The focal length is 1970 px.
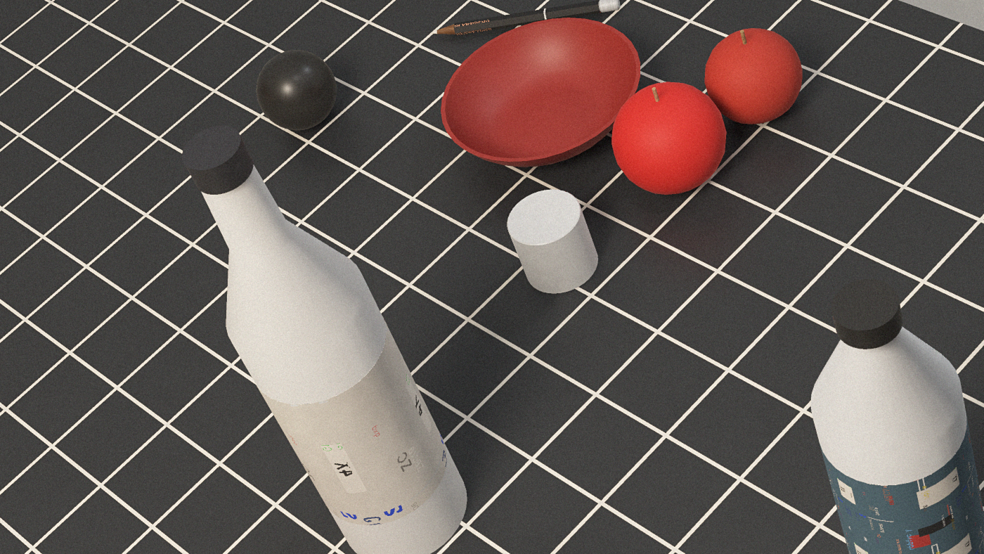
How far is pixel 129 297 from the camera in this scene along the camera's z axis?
1.346 meters

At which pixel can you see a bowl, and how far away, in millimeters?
(540, 91), 1363 millimeters

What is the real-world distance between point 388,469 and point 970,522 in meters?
0.311

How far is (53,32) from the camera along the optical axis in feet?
5.200

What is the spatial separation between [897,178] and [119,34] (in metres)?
0.654

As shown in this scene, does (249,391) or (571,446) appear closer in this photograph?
(571,446)

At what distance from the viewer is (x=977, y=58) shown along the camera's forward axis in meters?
1.271

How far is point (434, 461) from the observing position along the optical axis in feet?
3.606

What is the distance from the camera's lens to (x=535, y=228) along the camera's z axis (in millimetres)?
1213

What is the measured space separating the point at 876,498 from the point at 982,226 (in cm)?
30.7

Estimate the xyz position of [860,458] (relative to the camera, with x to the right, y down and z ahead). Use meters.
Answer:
(0.169, 0.083, 0.903)

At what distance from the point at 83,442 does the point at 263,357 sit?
30.8 cm

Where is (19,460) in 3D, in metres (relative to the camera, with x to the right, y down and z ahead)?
(-0.304, 0.118, 1.271)

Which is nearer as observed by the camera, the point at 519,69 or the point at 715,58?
the point at 715,58

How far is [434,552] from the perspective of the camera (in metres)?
1.127

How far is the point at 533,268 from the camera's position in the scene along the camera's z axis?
4.016ft

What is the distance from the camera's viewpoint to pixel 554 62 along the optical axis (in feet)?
4.486

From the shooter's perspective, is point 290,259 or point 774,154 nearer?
point 290,259
